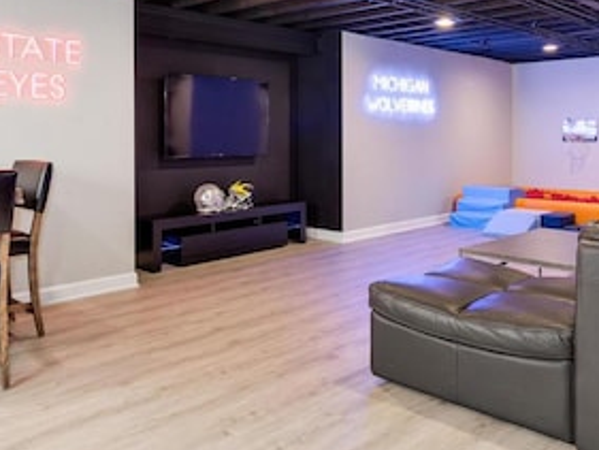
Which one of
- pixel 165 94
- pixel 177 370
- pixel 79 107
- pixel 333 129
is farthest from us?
pixel 333 129

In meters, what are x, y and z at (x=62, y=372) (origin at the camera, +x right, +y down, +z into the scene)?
(-1.37, 0.82, 3.42)

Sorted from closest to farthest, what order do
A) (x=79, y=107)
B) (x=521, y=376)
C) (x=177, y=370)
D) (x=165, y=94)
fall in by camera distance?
1. (x=521, y=376)
2. (x=177, y=370)
3. (x=79, y=107)
4. (x=165, y=94)

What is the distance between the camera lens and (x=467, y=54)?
9.84 m

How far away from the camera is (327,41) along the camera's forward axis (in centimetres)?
763

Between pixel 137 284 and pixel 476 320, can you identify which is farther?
pixel 137 284

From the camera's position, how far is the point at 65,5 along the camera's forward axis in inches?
178

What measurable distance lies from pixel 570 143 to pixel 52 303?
353 inches

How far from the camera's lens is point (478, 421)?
122 inches

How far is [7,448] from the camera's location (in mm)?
2620

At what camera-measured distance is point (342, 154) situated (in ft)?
25.4

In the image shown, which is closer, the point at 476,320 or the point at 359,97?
the point at 476,320

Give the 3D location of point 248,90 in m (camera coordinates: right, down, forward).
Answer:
(-0.64, -1.63, 6.94)

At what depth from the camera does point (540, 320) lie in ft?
9.48

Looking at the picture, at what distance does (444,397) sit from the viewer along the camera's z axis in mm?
3219

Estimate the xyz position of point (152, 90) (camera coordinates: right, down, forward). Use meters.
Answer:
(-1.64, -1.49, 6.27)

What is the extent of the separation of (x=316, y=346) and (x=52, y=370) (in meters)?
1.63

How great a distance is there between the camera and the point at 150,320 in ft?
14.4

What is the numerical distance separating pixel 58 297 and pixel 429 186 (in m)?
6.18

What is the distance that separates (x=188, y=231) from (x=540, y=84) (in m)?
7.31

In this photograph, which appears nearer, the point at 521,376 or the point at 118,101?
the point at 521,376

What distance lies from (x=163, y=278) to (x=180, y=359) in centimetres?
214

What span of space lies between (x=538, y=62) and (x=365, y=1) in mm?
5981
